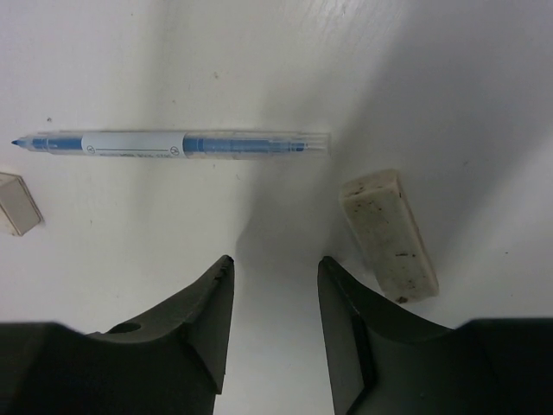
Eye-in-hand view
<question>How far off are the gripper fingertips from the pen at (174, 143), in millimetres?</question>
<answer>About 65 mm</answer>
